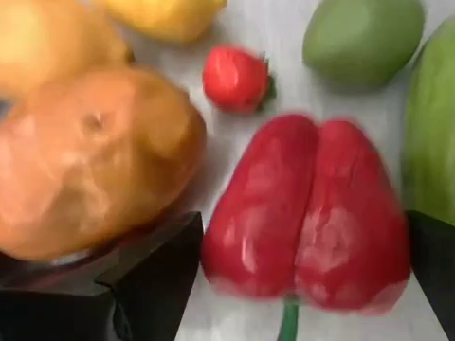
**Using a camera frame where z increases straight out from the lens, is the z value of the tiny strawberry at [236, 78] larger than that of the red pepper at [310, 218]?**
Yes

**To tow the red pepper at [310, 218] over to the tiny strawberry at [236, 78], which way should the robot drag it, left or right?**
Left

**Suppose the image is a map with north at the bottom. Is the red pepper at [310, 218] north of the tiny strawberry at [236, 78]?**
Yes

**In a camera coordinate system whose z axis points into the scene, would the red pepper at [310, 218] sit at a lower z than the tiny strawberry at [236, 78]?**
Yes

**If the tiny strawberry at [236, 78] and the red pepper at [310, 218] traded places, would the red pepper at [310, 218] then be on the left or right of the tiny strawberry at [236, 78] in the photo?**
Left

